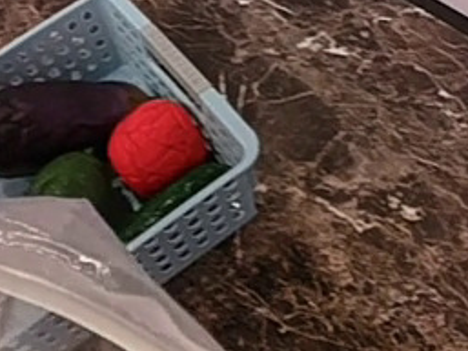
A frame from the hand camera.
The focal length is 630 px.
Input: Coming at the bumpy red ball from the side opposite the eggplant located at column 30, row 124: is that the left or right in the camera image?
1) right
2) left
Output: 1)
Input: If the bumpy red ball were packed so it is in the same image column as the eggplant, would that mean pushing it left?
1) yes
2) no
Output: 1)
